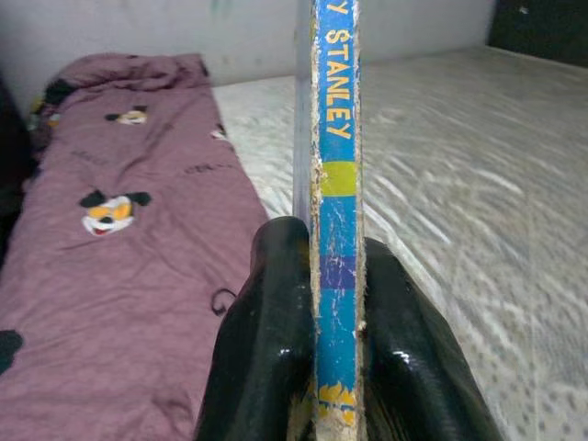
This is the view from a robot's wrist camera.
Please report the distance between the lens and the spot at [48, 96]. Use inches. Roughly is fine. About 44 in
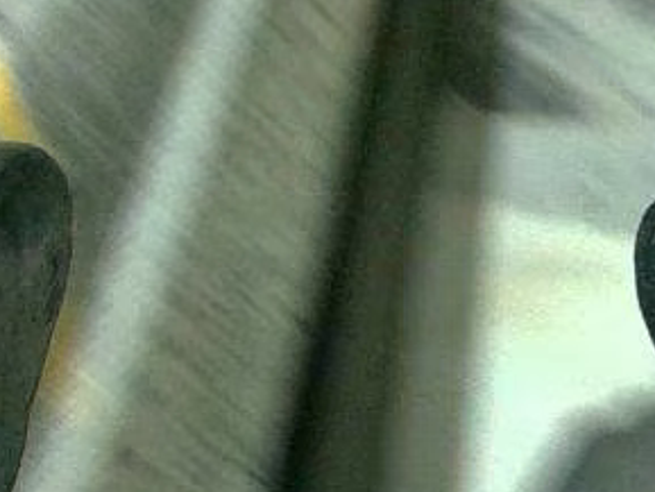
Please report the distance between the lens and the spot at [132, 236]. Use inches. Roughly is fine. About 10 in
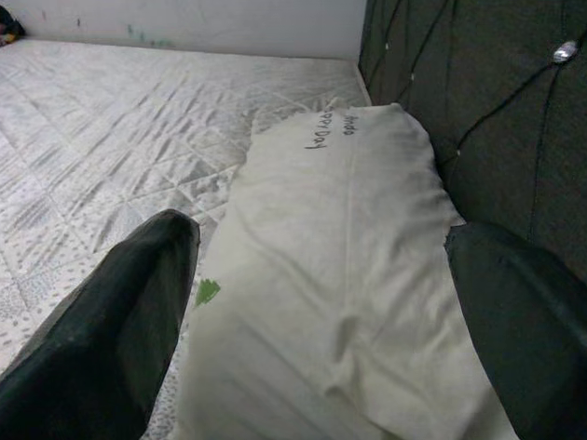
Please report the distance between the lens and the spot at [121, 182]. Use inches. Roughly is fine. About 29 in
